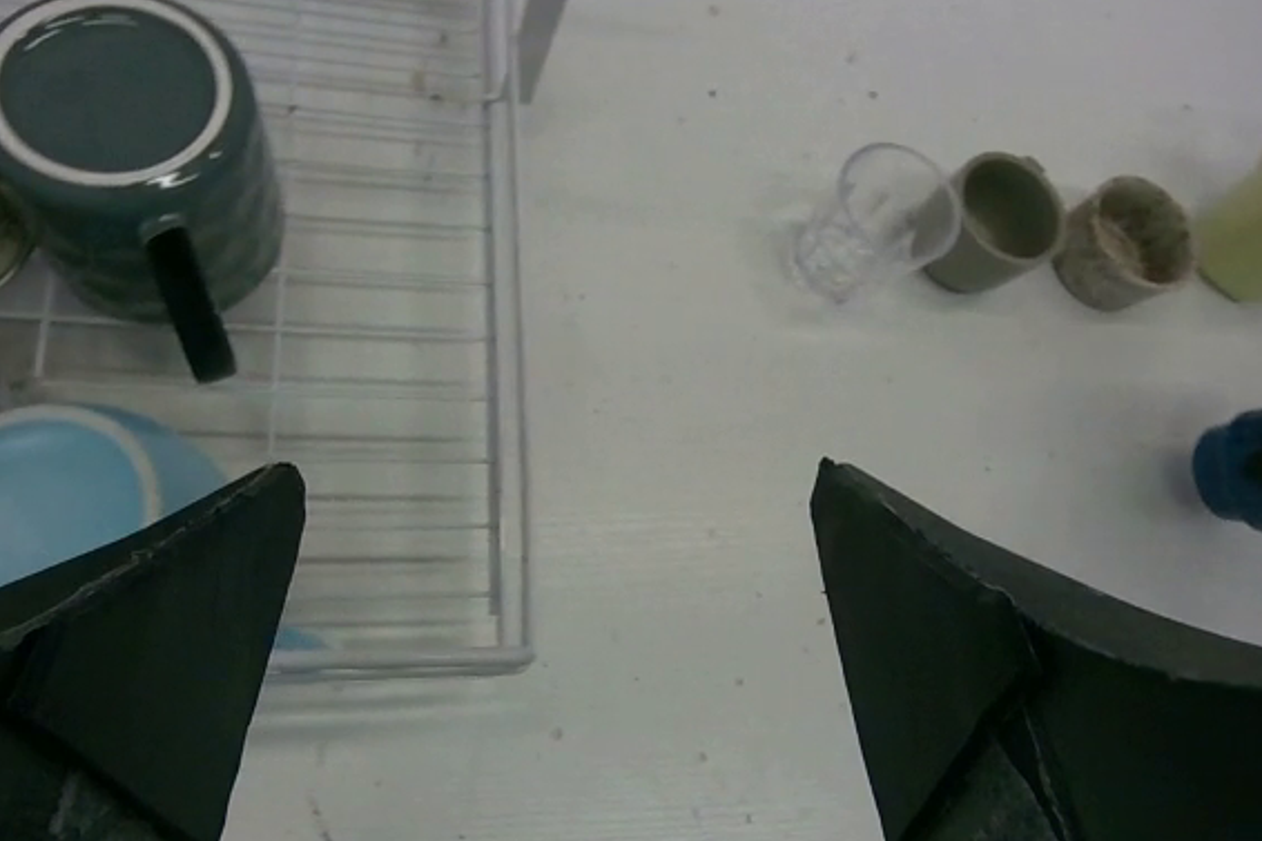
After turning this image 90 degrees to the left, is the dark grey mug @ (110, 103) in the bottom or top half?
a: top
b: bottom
b
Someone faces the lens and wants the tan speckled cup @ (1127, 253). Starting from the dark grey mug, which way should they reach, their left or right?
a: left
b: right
a
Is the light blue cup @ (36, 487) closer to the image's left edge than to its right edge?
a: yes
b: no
a
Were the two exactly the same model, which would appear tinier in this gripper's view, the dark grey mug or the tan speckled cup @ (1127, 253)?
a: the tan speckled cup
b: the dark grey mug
a
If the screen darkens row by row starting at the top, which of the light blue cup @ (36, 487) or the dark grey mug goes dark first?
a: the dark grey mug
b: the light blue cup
a
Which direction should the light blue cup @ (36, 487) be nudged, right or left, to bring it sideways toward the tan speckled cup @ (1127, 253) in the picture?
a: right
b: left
a
